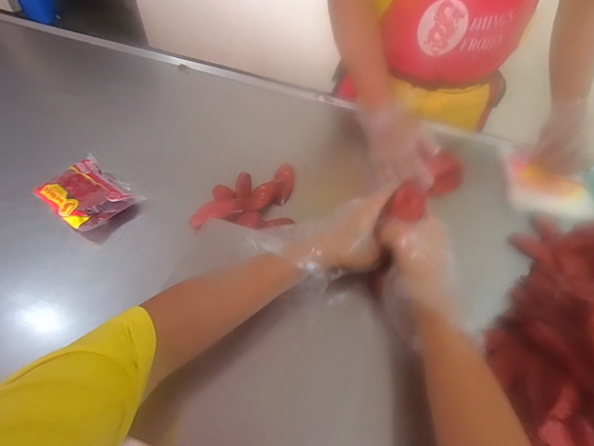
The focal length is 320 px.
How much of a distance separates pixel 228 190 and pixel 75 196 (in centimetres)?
25.3

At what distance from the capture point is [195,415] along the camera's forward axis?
13.57 inches

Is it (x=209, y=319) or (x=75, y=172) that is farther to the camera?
(x=75, y=172)

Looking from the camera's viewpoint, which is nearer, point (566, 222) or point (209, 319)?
point (209, 319)

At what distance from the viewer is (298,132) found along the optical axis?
1.08 metres

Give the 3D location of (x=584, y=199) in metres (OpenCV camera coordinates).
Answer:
(0.605, -0.050, 0.664)

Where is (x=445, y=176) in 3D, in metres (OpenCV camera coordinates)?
(0.322, -0.100, 0.684)

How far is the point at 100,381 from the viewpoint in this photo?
0.20m

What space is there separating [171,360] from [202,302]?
2.03 inches

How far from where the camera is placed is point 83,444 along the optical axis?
0.634 ft

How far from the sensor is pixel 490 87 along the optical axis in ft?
2.60

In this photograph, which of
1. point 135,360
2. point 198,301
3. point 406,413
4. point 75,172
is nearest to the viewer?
point 135,360

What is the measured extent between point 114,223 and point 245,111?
0.63 m

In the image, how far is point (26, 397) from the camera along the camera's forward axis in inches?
7.03

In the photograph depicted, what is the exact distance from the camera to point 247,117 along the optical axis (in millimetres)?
1051

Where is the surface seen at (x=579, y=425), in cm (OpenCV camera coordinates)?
(30.9, 22.2, 34.5)

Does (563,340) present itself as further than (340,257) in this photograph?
Yes

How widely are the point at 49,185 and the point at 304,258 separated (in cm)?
47.4

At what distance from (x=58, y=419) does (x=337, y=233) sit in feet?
0.90

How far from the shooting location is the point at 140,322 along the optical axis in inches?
9.50

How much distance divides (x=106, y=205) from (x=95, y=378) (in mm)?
408

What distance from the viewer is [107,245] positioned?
519 millimetres

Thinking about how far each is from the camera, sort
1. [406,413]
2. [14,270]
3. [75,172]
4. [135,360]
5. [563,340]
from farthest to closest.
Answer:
[75,172], [14,270], [563,340], [406,413], [135,360]
